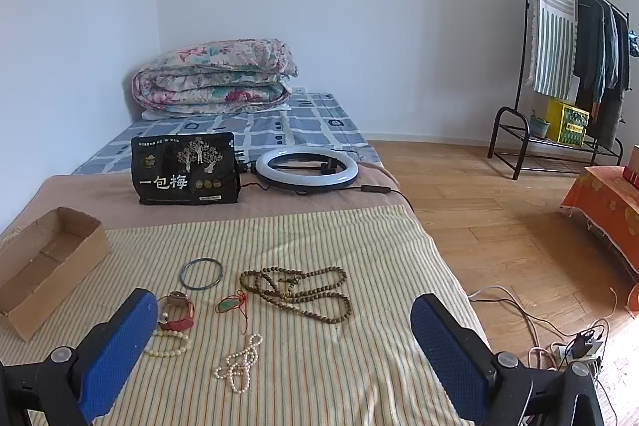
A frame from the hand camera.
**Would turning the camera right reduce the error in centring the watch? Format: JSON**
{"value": "no"}

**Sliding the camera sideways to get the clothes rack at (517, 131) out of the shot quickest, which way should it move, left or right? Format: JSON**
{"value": "left"}

